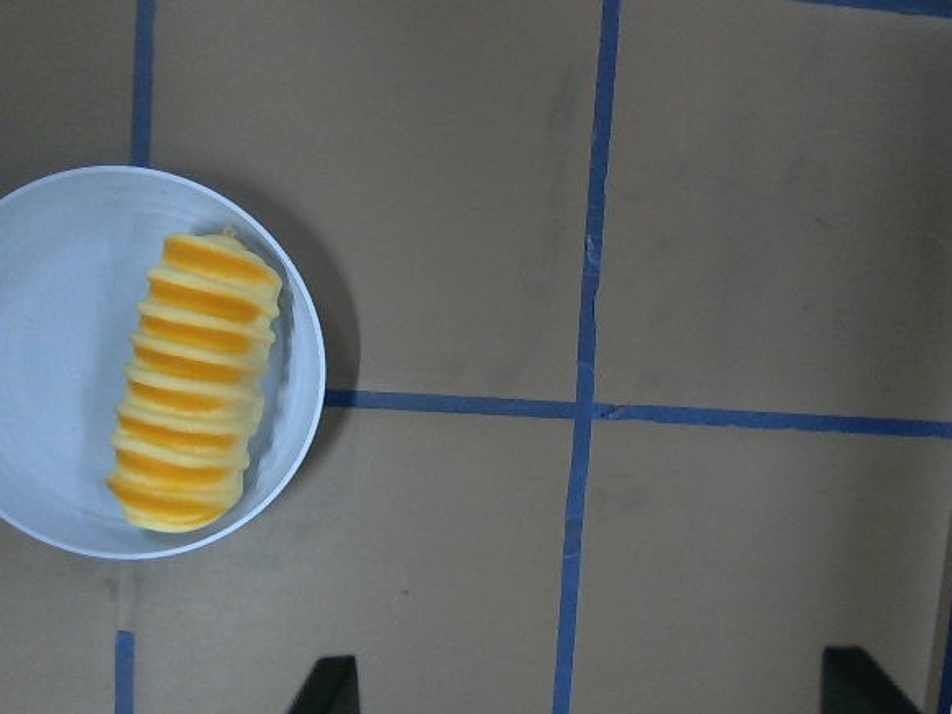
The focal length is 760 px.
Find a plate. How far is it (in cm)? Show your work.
Pixel: (82, 230)
Opposite edges: (162, 173), (162, 555)
Size in pixels = 555 - 173 = 382 px
True size ~ 19.8 cm
Depth = focal length * true size / size in pixels = 760 * 19.8 / 382 = 39.4 cm
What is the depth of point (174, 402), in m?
0.368
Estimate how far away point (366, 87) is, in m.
0.407
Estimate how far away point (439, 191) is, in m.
0.415
